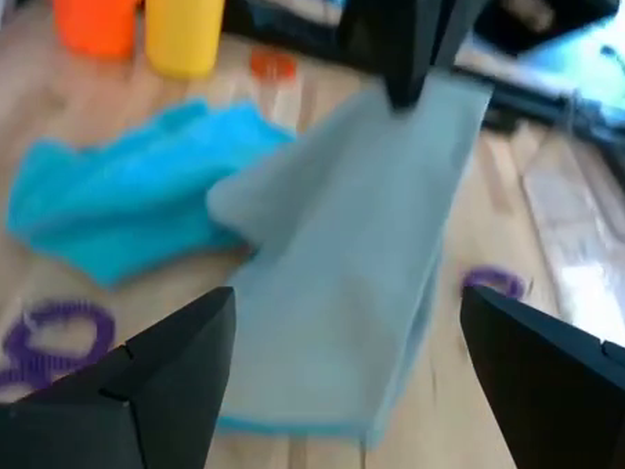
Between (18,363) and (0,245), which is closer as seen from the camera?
(18,363)

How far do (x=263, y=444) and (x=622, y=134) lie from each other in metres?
0.610

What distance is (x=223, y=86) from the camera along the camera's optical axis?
18.56 inches

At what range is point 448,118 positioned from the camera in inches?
6.66

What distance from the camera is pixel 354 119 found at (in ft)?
0.594

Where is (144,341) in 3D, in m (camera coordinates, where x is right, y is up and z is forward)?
(-0.028, -0.018, 0.076)

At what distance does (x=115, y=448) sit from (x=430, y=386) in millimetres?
287

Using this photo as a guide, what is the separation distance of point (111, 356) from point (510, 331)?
71 millimetres

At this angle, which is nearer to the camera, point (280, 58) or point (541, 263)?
point (541, 263)

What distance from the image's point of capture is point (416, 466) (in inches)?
10.70

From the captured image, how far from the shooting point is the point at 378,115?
174mm

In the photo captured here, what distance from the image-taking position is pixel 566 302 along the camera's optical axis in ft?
1.313

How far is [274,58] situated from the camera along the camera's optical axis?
1.756ft

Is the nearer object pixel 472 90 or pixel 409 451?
pixel 472 90

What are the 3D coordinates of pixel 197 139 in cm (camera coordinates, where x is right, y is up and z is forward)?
(-8.7, 7.2, 34.2)

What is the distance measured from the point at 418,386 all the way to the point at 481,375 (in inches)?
8.85

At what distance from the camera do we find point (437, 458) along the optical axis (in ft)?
0.913

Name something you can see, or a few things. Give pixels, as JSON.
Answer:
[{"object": "pale blue cloth", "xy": [346, 251]}]
